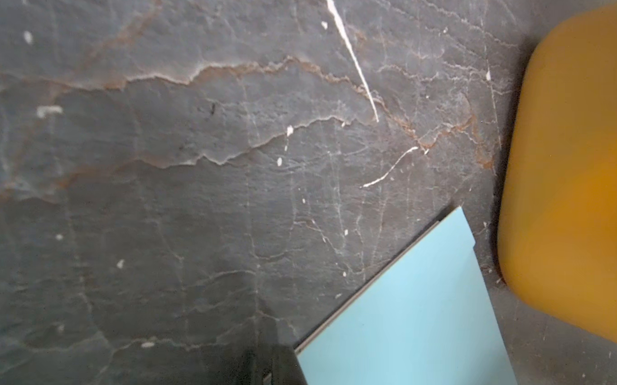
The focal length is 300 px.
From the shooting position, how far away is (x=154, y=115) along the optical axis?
0.239 ft

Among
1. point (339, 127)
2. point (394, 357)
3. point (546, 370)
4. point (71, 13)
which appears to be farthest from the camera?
point (546, 370)

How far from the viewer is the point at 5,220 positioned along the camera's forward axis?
5.6cm

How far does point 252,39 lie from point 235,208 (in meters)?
0.046

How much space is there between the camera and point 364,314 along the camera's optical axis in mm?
119

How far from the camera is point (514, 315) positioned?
0.195 metres

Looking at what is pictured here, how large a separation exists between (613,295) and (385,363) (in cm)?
8.9

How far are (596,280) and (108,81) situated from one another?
0.183 meters

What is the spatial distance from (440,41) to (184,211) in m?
0.122

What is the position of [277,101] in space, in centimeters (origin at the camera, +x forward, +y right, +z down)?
(9.3, -1.0, -2.6)

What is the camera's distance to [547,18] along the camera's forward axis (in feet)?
0.619

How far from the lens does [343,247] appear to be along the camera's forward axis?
0.371 feet

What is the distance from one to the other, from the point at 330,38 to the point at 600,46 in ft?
0.393

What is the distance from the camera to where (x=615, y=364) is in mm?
317

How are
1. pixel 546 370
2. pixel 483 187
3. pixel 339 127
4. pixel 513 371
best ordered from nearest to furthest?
pixel 339 127, pixel 483 187, pixel 513 371, pixel 546 370

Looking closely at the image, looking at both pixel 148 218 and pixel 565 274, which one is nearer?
pixel 148 218

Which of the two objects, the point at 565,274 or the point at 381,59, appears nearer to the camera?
the point at 381,59

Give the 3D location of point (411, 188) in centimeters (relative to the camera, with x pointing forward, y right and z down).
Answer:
(13.2, 4.1, -0.1)

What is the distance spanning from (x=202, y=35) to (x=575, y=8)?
234 millimetres

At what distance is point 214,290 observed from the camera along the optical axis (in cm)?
8.5

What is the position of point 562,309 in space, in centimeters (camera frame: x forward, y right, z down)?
(15.5, 11.4, 5.0)

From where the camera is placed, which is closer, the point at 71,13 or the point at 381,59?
the point at 71,13

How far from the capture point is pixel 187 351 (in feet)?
0.267
